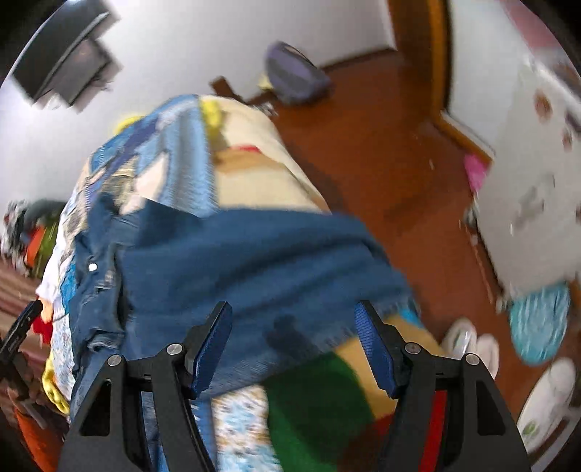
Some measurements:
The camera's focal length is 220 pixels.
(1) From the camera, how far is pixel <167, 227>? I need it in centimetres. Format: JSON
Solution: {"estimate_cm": 18}
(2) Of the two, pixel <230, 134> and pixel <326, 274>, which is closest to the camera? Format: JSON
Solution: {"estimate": "pixel <326, 274>"}
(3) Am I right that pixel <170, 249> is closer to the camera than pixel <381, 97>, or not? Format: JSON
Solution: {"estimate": true}
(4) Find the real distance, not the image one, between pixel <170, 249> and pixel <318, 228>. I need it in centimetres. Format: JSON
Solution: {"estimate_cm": 13}
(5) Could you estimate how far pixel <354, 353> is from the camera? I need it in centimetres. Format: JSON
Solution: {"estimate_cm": 14}
